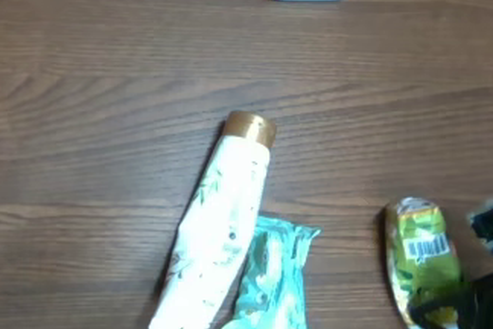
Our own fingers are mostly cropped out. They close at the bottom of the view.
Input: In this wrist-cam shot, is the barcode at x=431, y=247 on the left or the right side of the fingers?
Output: right
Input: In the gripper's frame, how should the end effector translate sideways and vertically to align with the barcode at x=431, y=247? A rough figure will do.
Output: right 20 cm, then down 21 cm
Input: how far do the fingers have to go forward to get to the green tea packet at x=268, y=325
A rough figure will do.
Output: 24 cm
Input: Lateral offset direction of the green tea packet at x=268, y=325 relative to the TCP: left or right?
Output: right
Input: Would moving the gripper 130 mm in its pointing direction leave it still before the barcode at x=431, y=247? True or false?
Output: true
